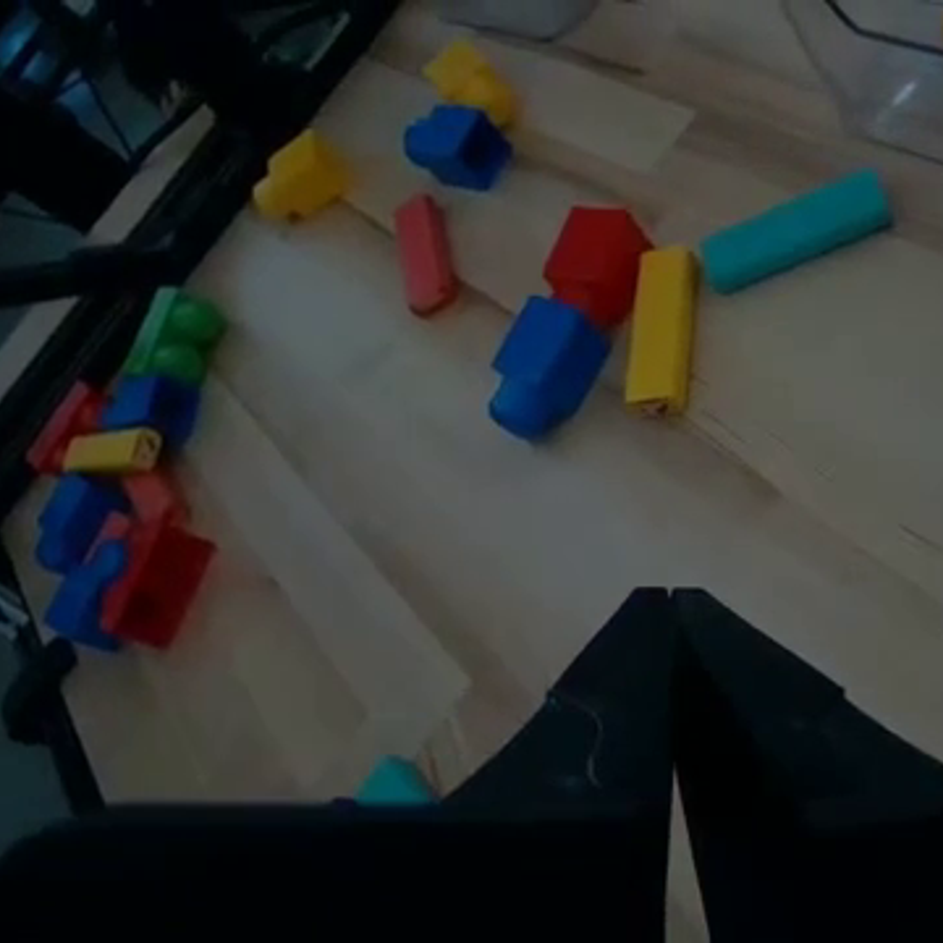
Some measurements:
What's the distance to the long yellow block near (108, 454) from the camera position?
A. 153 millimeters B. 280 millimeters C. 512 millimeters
C
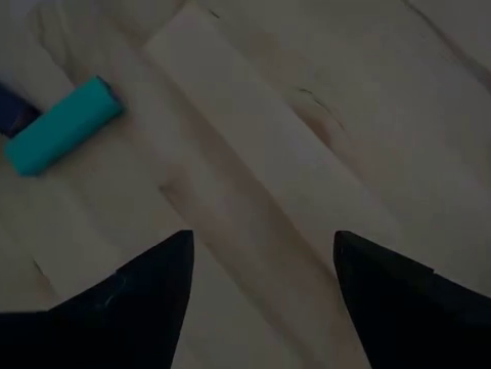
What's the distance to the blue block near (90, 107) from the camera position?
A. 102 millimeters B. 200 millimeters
B
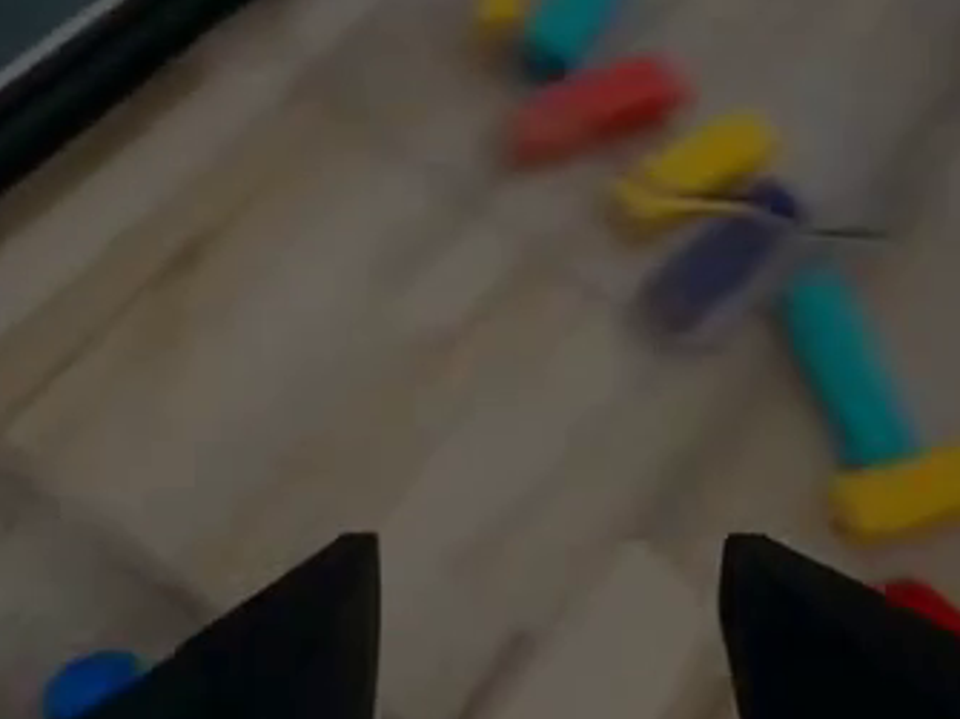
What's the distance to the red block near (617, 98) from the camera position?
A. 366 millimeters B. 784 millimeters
A
